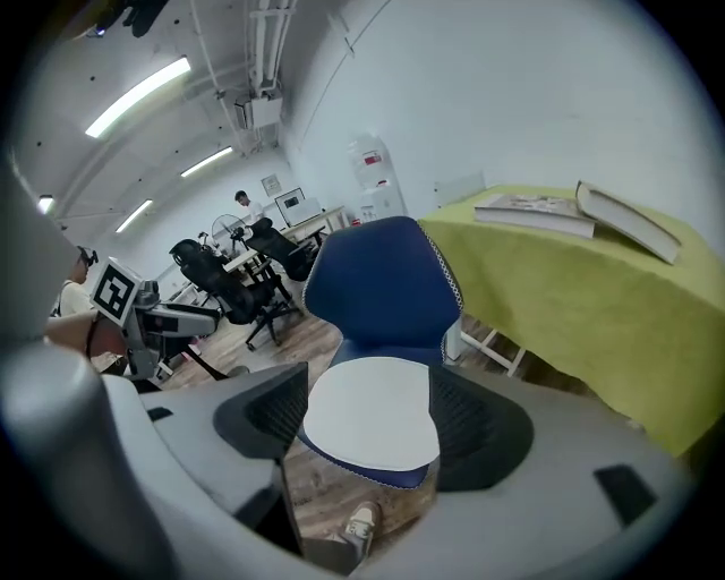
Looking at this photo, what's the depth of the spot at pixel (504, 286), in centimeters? 36.2 centimeters
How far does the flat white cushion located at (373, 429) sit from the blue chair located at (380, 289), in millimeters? 367 millimeters
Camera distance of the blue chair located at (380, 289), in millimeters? 459 millimeters
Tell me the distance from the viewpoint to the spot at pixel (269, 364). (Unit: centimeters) 135.7 centimeters
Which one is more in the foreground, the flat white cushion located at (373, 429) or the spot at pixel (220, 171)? the flat white cushion located at (373, 429)
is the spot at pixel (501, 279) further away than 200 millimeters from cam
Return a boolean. true
